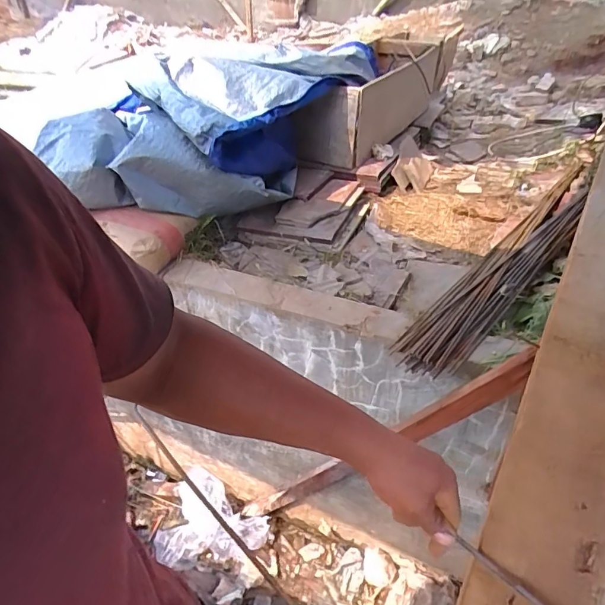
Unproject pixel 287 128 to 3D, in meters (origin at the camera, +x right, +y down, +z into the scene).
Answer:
(-0.053, -0.631, 1.670)

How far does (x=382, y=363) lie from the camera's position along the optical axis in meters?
1.310

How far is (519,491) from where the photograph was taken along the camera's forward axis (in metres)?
0.486

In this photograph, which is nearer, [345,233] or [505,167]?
[345,233]

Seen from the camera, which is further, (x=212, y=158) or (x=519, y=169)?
(x=519, y=169)

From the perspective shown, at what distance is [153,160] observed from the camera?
1.511 meters

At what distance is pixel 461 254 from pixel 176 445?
1.325 meters

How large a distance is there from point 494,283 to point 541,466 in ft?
3.181

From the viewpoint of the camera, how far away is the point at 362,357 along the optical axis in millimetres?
1331

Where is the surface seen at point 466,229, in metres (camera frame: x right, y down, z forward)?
(0.612, -0.273, 1.720)

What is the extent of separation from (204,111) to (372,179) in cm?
72.7

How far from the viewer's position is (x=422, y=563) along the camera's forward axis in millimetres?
1635

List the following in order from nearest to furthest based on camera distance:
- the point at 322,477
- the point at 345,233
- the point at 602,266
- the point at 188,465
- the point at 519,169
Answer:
1. the point at 602,266
2. the point at 322,477
3. the point at 345,233
4. the point at 188,465
5. the point at 519,169

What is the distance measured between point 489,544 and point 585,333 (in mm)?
359

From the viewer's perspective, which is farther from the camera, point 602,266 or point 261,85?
point 261,85

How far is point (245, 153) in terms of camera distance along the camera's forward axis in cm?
154.0

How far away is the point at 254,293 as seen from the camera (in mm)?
1410

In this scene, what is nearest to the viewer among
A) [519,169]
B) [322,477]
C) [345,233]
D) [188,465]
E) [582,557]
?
[582,557]

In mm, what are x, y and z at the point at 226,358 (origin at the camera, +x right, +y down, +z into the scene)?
(-75, 55, 451)

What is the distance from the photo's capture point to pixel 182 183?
158.9cm

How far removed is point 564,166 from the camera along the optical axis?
6.693ft

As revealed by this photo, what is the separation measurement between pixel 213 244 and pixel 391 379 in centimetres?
81.2

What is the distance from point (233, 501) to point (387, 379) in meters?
0.947
